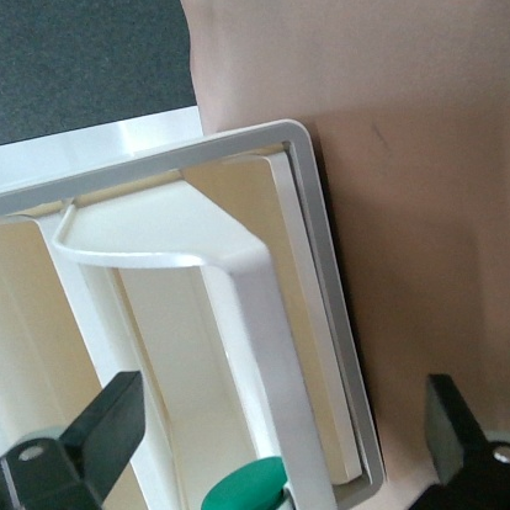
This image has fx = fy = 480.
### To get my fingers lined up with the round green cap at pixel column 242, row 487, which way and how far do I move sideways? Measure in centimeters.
2 cm to the left.

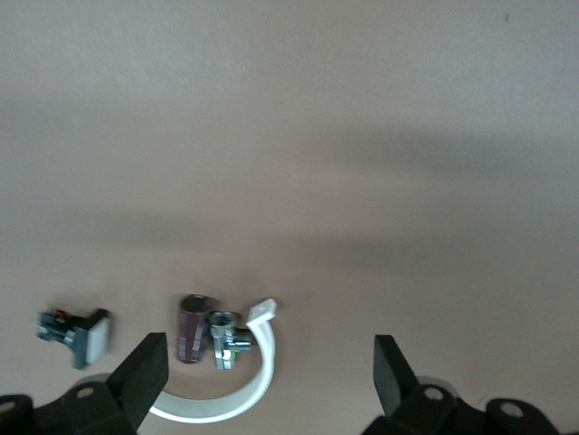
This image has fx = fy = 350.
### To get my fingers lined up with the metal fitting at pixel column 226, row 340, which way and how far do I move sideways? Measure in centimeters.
5 cm to the left.

